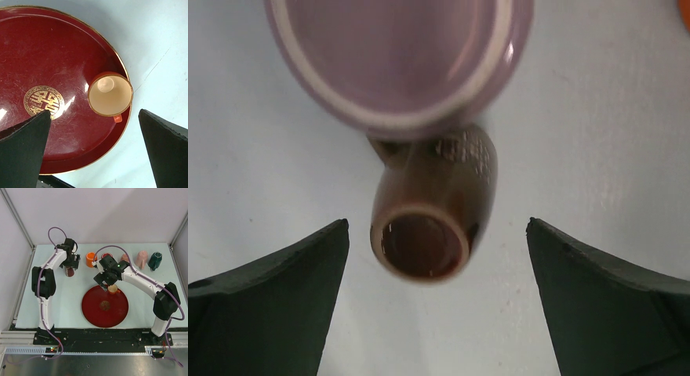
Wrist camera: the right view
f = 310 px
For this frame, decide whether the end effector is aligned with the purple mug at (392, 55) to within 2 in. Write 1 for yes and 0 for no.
0

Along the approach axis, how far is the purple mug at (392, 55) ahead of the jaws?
Around 9 mm.

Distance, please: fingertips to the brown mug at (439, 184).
Around 29 mm.

